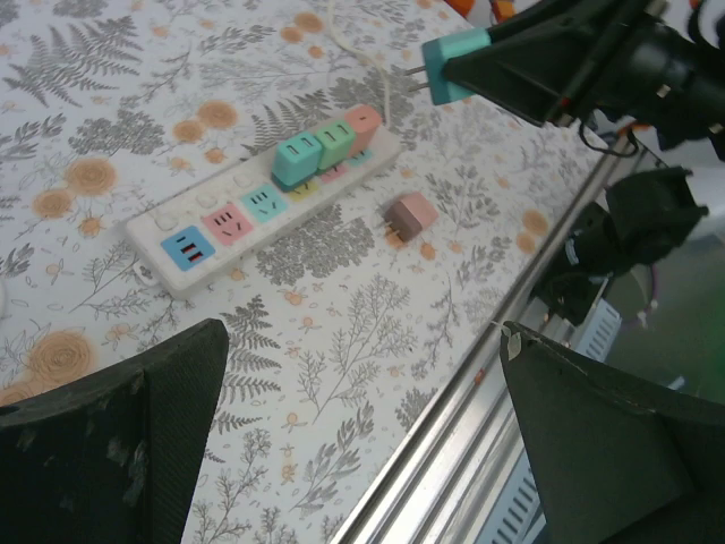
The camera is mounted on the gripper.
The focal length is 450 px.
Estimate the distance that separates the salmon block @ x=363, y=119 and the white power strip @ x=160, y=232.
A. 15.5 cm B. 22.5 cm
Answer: B
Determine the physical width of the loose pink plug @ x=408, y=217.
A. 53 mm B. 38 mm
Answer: A
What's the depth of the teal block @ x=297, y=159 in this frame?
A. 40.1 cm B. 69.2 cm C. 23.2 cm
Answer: A
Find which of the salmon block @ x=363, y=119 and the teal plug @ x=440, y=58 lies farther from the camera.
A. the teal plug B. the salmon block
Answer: B
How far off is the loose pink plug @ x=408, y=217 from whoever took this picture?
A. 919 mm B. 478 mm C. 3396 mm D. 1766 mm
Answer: B
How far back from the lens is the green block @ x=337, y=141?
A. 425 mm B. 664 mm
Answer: A
